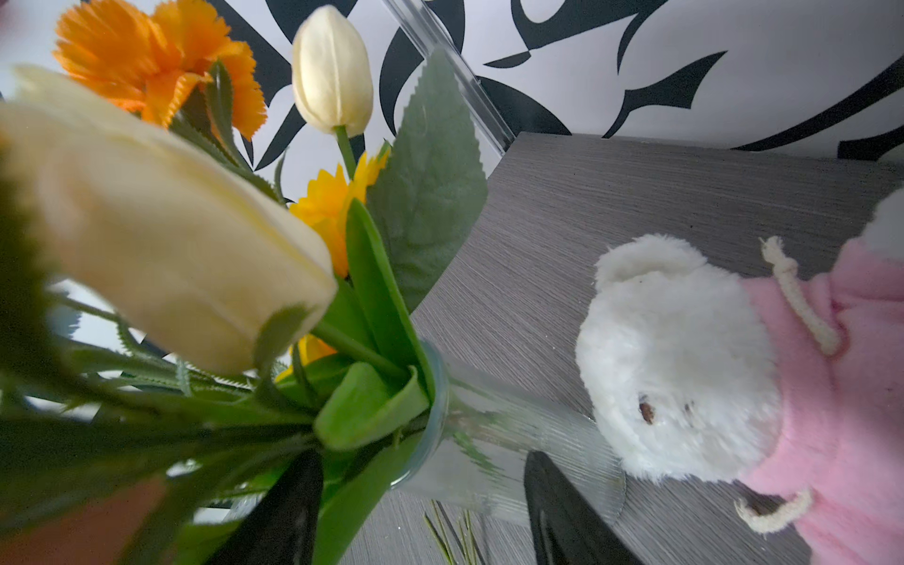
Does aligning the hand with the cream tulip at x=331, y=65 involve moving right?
No.
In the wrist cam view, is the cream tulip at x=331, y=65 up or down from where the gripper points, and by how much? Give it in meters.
Up by 0.104 meters.
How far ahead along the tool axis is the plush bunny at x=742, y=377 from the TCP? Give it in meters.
0.048 meters.
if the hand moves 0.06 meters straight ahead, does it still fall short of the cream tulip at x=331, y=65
Yes.
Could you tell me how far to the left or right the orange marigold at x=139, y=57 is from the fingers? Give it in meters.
Left by 0.112 meters.
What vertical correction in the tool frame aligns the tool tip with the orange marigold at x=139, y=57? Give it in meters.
Up by 0.106 meters.
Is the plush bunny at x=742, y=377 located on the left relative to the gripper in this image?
No.
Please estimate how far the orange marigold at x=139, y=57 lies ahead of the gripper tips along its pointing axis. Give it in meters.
0.077 meters.
